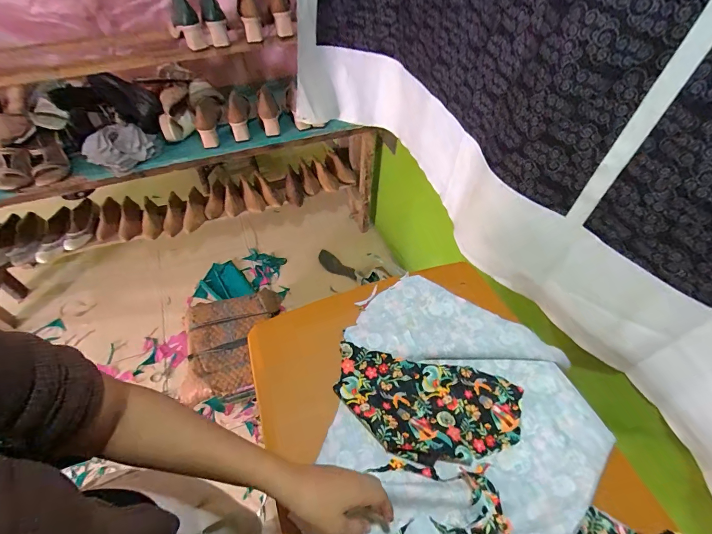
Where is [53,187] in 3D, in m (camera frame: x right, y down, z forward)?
(-0.872, -0.229, 0.992)

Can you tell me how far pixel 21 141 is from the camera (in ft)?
3.241

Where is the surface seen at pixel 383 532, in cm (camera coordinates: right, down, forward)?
(3.6, 34.3, 44.4)

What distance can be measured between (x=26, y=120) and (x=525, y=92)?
4.266ft

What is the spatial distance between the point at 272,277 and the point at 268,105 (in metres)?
0.706

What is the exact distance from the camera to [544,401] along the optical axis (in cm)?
55.2

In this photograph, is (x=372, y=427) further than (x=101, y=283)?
No

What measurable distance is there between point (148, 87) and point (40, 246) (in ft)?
2.396

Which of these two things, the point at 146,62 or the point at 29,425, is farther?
the point at 146,62

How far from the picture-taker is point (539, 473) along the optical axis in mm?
487

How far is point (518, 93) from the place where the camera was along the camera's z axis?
59.9cm

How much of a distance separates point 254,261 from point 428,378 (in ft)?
3.856

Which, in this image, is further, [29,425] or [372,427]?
[372,427]

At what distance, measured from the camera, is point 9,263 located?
1271 mm

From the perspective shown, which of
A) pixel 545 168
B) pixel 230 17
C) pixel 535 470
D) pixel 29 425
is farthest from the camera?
pixel 230 17

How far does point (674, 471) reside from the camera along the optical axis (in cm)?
65.4

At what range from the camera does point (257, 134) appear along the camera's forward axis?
3.797 feet

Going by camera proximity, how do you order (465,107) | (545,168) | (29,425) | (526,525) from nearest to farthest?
(29,425) → (526,525) → (545,168) → (465,107)

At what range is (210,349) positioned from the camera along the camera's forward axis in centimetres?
105.0

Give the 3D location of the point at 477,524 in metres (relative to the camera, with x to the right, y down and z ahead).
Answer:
(0.155, 0.329, 0.440)

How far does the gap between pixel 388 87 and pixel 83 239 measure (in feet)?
4.088

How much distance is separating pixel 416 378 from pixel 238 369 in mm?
630

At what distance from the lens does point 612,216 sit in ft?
1.788
